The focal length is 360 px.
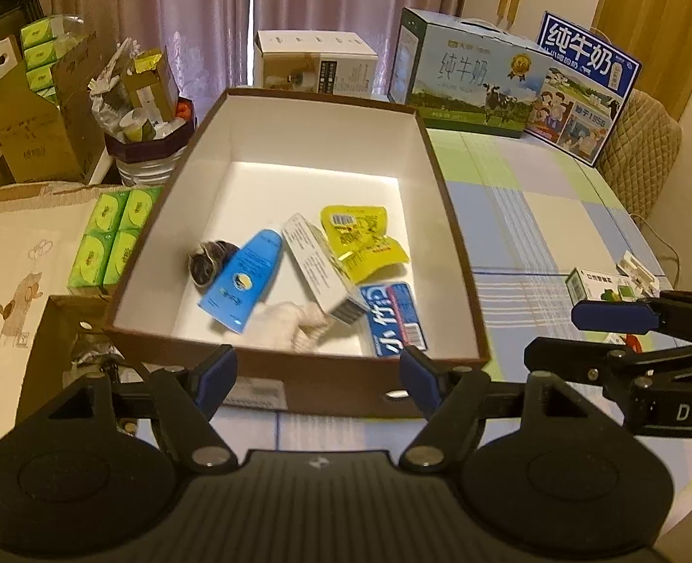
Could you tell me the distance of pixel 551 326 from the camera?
36.9 cm

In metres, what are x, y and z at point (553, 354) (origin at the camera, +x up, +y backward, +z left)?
(-0.034, -0.146, -0.096)

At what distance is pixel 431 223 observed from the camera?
33.1cm

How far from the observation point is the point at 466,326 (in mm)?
236

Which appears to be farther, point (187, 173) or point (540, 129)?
point (540, 129)

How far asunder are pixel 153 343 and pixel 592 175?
79.4 centimetres

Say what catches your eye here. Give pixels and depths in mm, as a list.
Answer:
- brown box [450, 226]: 282 mm

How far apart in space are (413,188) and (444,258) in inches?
5.55

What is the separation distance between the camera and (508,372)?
0.328 meters

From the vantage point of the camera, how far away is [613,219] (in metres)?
0.528

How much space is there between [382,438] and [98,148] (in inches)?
44.32

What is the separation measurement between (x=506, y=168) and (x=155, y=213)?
1.747ft

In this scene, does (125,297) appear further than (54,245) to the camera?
No

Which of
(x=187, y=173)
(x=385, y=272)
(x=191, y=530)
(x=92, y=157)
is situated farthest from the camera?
(x=92, y=157)

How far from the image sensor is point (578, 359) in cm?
13.4

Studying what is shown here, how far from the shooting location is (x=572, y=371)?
0.137 meters

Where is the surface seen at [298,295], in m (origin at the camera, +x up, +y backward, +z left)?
(-0.013, -0.346, 0.046)

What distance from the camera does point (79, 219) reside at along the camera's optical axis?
2.257ft
